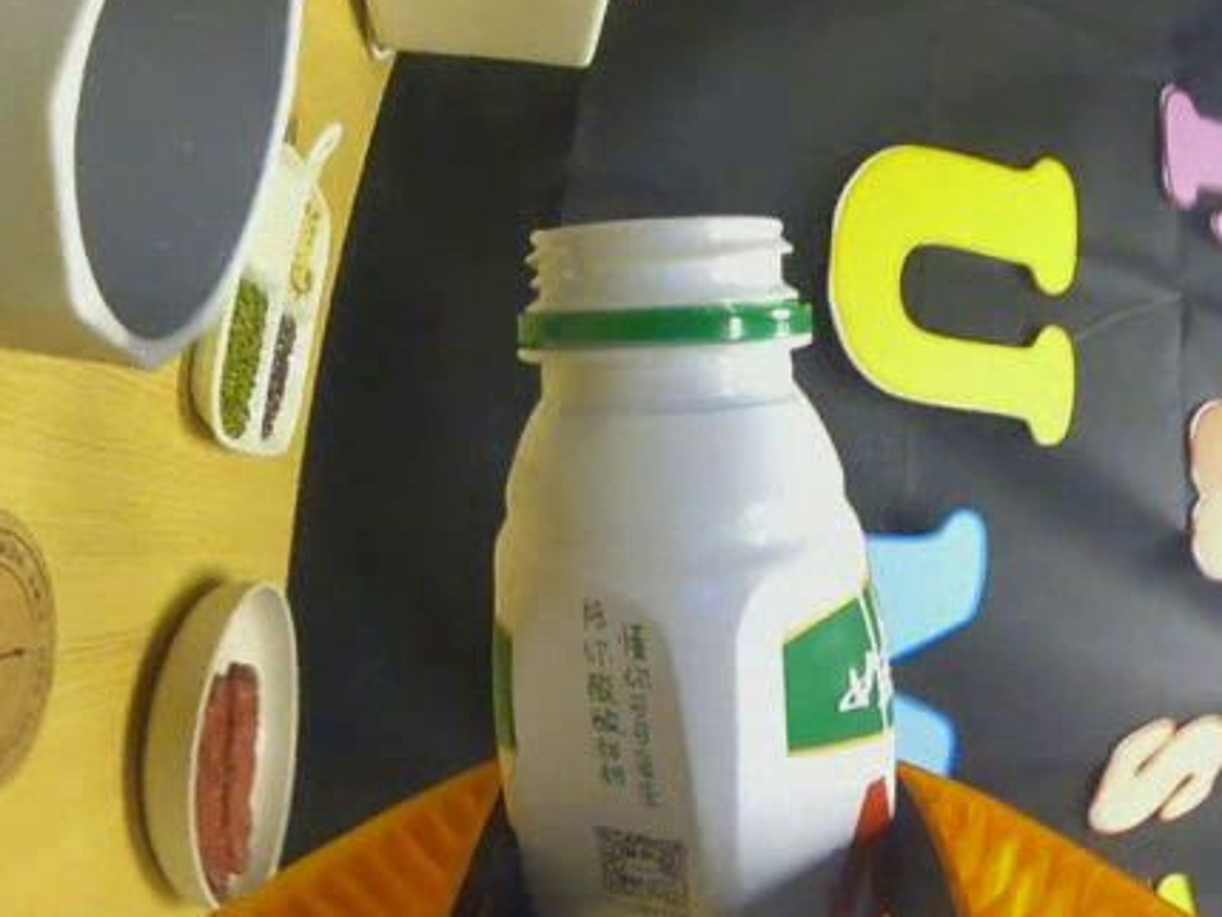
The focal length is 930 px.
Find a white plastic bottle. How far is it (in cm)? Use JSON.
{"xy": [690, 645], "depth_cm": 9.8}
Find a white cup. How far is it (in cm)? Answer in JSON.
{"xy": [7, 123], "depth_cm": 8.4}
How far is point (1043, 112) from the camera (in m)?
0.89
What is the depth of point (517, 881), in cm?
11.3
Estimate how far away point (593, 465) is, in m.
0.10
